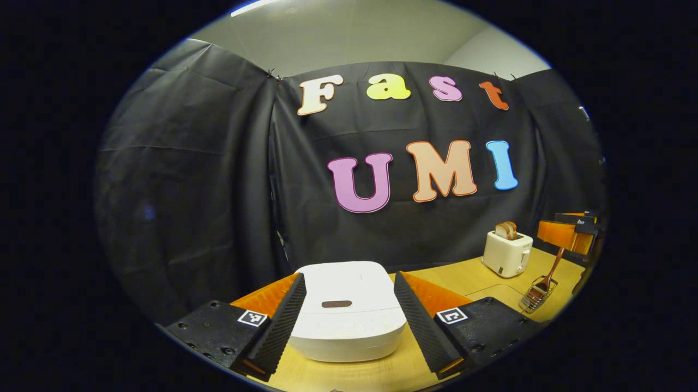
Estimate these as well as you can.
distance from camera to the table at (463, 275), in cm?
approx. 49.1 cm
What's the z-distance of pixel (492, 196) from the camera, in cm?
approx. 61.7 cm
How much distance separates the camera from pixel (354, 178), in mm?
approx. 782 mm
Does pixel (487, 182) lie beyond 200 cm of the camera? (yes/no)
no
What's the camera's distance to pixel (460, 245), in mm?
approx. 673 mm
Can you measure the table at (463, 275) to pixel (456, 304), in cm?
approx. 61.1 cm
